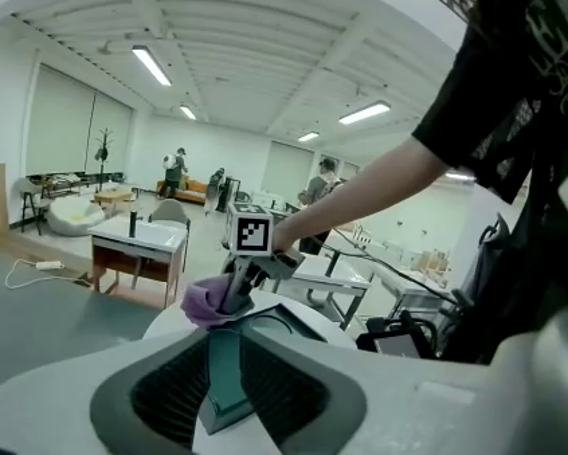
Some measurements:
- Estimate the camera's range to the cloth seen at [208, 299]. Answer in m. No need to be exact. Just the number.
= 0.3
- the depth at the spot at [145, 180], in m? No need to be exact. Just the number.
= 4.5
- Given the spot at [89, 146] and the box seen at [224, 376], return the one closer to the camera.
= box seen at [224, 376]
- Is the spot at [112, 63] nearer the camera than the spot at [134, 325], or is it the reverse?
= spot at [134, 325]
- Where along the depth axis is the spot at [90, 231], counting from the camera, in m? No need to be exact. Just the number.
= 0.9
- Order the spot at [44, 203] and the spot at [125, 203] by distance to the camera: which is closest?
= spot at [44, 203]
